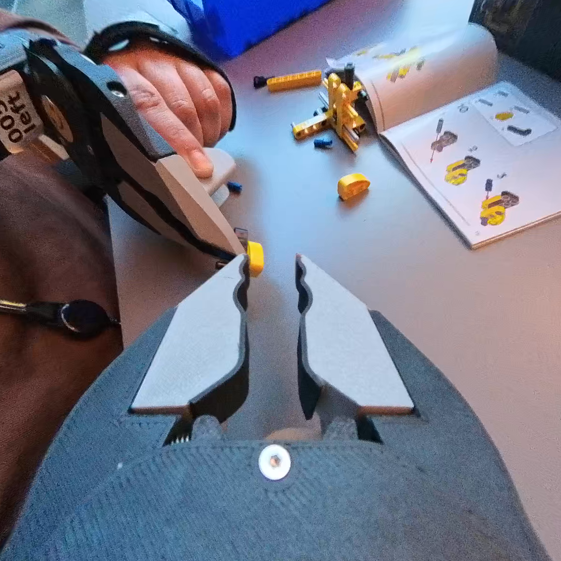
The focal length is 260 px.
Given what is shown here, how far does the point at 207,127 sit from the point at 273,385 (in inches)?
7.28

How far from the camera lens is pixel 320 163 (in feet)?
0.727

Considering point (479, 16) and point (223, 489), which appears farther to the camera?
point (479, 16)

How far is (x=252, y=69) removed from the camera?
1.003 ft

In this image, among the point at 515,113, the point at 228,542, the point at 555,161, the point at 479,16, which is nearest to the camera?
the point at 228,542

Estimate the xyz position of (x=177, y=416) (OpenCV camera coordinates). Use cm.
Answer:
(-2.4, 3.2, 6.1)

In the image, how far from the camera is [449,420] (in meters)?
0.062

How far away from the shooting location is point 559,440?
0.120 m

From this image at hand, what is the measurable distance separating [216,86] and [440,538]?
0.246m

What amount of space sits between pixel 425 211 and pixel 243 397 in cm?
17.4

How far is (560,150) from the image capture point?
178 millimetres

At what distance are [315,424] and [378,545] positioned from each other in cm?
10.8

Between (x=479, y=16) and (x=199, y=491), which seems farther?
(x=479, y=16)

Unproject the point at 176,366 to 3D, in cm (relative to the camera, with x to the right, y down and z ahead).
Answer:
(-2.9, 2.4, 7.2)

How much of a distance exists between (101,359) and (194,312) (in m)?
0.158

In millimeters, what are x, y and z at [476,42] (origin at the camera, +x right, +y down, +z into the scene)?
(151, -183, 207)

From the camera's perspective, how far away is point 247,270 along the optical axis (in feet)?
0.405

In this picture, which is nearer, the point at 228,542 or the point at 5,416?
the point at 228,542

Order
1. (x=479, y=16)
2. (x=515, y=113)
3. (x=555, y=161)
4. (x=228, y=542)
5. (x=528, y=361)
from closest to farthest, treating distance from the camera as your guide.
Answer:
(x=228, y=542)
(x=528, y=361)
(x=555, y=161)
(x=515, y=113)
(x=479, y=16)

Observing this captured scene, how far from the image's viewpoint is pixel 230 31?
0.297 m

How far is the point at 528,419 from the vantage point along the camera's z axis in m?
0.125

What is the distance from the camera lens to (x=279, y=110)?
263 millimetres
